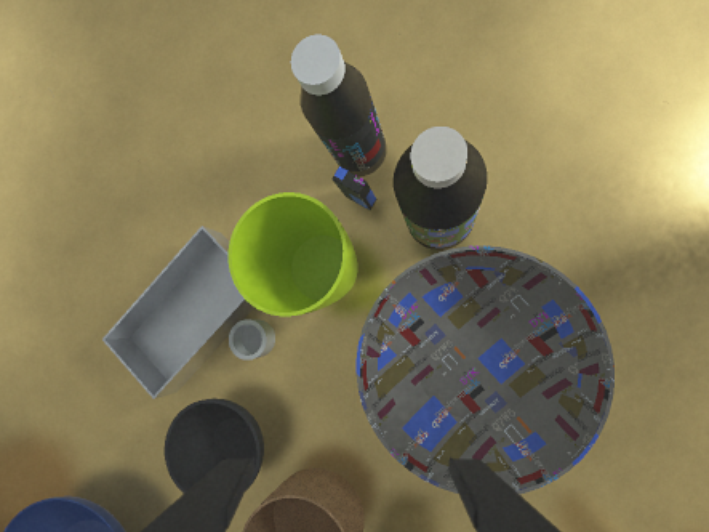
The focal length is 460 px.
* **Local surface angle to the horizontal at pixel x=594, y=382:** 69°
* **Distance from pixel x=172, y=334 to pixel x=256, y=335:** 0.09 m
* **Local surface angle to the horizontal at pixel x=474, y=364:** 0°
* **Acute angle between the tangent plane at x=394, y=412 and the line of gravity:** 36°
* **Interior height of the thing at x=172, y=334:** 0.03 m
